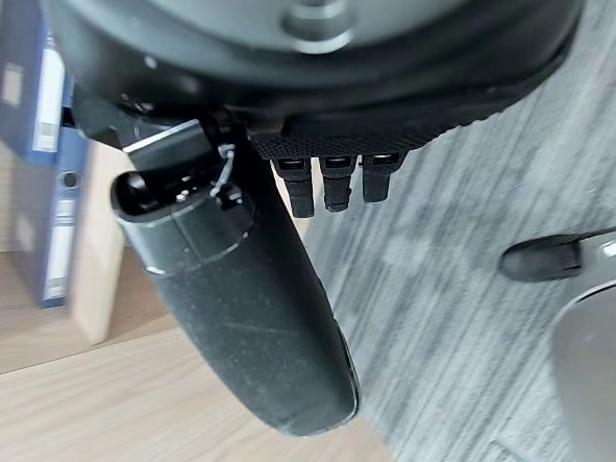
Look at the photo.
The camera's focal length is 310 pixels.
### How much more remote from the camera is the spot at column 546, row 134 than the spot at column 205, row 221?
0.465 metres

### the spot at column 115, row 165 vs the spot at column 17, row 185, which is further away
the spot at column 17, row 185

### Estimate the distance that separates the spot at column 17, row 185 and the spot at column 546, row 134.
0.923 metres

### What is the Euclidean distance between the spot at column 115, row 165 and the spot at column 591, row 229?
0.717 metres

